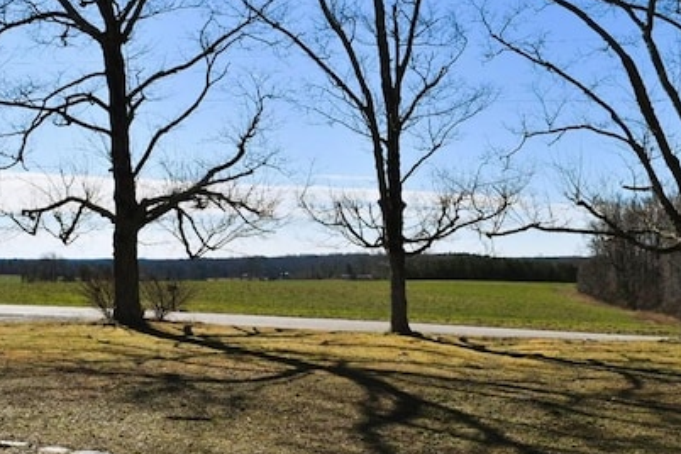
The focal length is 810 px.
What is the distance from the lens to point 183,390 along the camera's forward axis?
910cm

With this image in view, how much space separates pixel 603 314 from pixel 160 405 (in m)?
37.4

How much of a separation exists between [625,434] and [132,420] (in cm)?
436

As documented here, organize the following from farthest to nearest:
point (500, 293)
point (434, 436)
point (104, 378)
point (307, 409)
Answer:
point (500, 293) > point (104, 378) > point (307, 409) > point (434, 436)

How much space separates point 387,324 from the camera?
23.7 m

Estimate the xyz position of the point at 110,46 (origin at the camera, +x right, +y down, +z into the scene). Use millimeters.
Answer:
(-4999, -3919, 17558)

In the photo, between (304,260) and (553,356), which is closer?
(553,356)

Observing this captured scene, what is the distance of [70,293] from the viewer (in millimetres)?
36004

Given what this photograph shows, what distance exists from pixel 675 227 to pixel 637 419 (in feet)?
34.6

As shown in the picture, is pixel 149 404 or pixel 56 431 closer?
pixel 56 431

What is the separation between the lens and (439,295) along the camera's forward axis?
4586 centimetres

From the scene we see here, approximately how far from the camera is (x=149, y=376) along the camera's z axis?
10.1m

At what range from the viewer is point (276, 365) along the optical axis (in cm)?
1156

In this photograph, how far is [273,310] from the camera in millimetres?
29630

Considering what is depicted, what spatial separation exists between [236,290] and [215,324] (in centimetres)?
2481

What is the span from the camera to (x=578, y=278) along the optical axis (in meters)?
60.4

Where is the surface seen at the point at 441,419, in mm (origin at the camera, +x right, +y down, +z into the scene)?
(944, 1804, 7520)

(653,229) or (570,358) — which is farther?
(653,229)

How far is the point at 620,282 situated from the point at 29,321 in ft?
138

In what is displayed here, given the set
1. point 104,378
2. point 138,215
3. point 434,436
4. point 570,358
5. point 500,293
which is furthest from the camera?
point 500,293

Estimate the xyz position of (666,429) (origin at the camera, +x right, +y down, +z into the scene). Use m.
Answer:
(2.85, 1.77, 7.07)

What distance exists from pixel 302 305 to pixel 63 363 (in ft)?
80.2

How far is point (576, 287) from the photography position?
60958 mm
